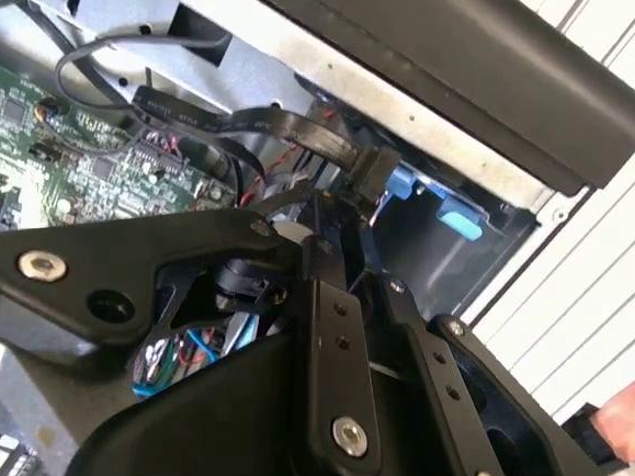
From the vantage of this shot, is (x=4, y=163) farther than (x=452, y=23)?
Yes

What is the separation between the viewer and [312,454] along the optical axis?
0.061m

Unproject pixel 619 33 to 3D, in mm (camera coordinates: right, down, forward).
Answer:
(189, -128, 270)

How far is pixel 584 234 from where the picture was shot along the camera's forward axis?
33.1 centimetres

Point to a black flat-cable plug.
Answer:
(369,169)

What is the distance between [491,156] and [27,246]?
123 mm

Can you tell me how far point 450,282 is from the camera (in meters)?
0.188

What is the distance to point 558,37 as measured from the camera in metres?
0.127

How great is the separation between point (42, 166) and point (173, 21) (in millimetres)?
167

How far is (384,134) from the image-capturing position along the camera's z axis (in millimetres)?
145

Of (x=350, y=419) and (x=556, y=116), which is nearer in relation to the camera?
(x=350, y=419)

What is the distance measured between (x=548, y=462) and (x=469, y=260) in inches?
4.11

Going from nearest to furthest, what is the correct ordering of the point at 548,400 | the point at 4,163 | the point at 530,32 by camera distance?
1. the point at 530,32
2. the point at 4,163
3. the point at 548,400

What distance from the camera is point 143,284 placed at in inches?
3.02

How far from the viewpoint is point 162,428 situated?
0.198 feet

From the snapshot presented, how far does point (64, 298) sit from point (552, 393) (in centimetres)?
44.9

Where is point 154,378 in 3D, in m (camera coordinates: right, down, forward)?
(-0.117, 0.101, 0.308)

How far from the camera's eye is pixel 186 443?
60 mm
